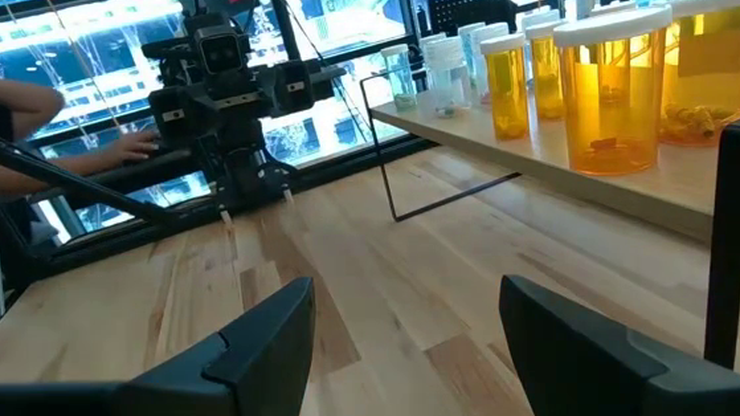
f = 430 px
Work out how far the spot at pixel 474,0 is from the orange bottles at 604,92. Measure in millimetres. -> About 2547 millimetres.
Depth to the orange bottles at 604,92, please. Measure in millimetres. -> 184 millimetres or so.
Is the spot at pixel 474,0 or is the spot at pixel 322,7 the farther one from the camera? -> It would be the spot at pixel 322,7.
